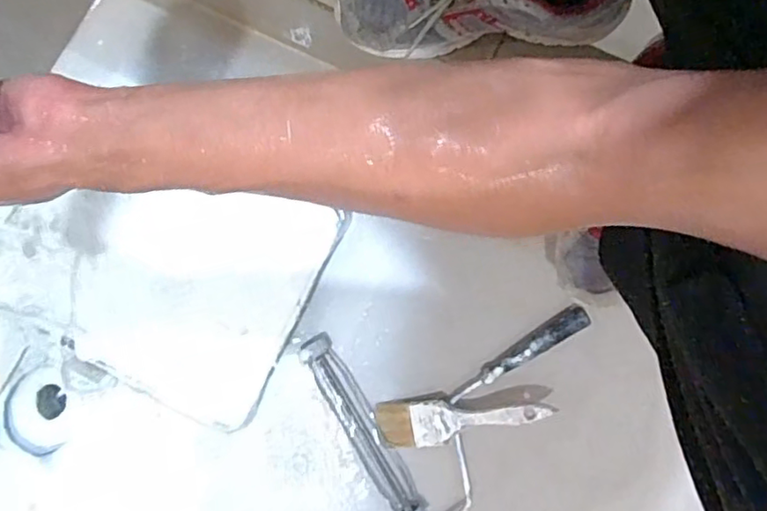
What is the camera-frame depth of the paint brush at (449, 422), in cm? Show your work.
Opposite edges: (375, 418), (556, 412)
Actual span across the line of sight ≈ 21.0 cm
Apparent span = sqrt((556 - 375)^2 + (418 - 412)^2) = 181 px
Focal length ≈ 610 px
Depth = focal length * actual span / apparent span = 610 * 21.0 / 181 = 70.8 cm
